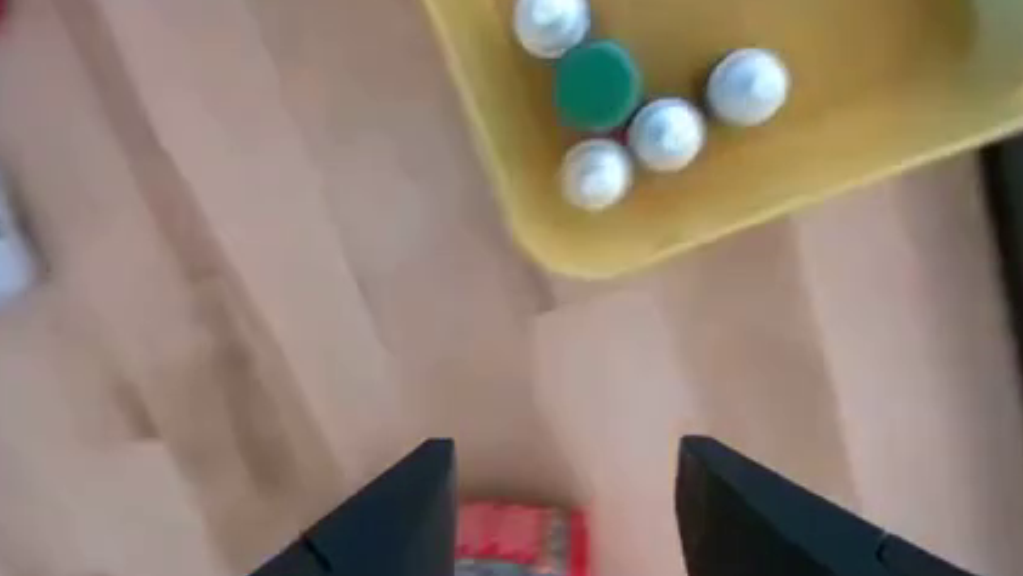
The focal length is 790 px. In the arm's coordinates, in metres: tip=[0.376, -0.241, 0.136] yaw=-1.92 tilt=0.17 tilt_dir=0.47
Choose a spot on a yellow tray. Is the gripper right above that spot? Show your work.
Yellow tray: at (941, 18)
Going straight down, the gripper lands at: (602, 300)
Error right in the picture ≈ 0.088 m
Error up in the picture ≈ 0.080 m
Picture right, in the arm's axes = (cos(yaw), sin(yaw)) = (cos(-1.92), sin(-1.92)) = (-0.342, -0.940)
Picture up, in the arm's axes = (-sin(yaw), cos(yaw)) = (0.940, -0.342)
Move = error right · picture right + error up · picture up = 0.088 · (-0.342, -0.940) + 0.080 · (0.940, -0.342) = (0.045, -0.110) m
Goal = tip + move = (0.376, -0.241) + (0.045, -0.110) = (0.421, -0.351) m
Length of the move = √(0.045² + (-0.110)²) = 0.119 m
Lined up (within 0.02 m)? 0.119 ≥ 0.02, so no
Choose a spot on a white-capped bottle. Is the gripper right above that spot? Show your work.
White-capped bottle: at (667, 134)
Going straight down, the gripper lands at: (602, 300)
Error right in the picture ≈ 0.015 m
Error up in the picture ≈ 0.048 m
Picture right, in the arm's axes = (cos(yaw), sin(yaw)) = (cos(-1.92), sin(-1.92)) = (-0.342, -0.940)
Picture up, in the arm's axes = (-sin(yaw), cos(yaw)) = (0.940, -0.342)
Move = error right · picture right + error up · picture up = 0.015 · (-0.342, -0.940) + 0.048 · (0.940, -0.342) = (0.040, -0.031) m
Goal = tip + move = (0.376, -0.241) + (0.040, -0.031) = (0.416, -0.272) m
Length of the move = √(0.040² + (-0.031)²) = 0.051 m
Lined up (within 0.02 m)? 0.051 ≥ 0.02, so no
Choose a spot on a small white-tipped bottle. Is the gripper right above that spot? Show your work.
Small white-tipped bottle: at (552, 6)
Going straight down, the gripper lands at: (602, 300)
Error right in the picture ≈ -0.013 m
Error up in the picture ≈ 0.077 m
Picture right, in the arm's axes = (cos(yaw), sin(yaw)) = (cos(-1.92), sin(-1.92)) = (-0.342, -0.940)
Picture up, in the arm's axes = (-sin(yaw), cos(yaw)) = (0.940, -0.342)
Move = error right · picture right + error up · picture up = -0.013 · (-0.342, -0.940) + 0.077 · (0.940, -0.342) = (0.077, -0.014) m
Goal = tip + move = (0.376, -0.241) + (0.077, -0.014) = (0.453, -0.255) m
Length of the move = √(0.077² + (-0.014)²) = 0.078 m
Lined up (within 0.02 m)? 0.078 ≥ 0.02, so no
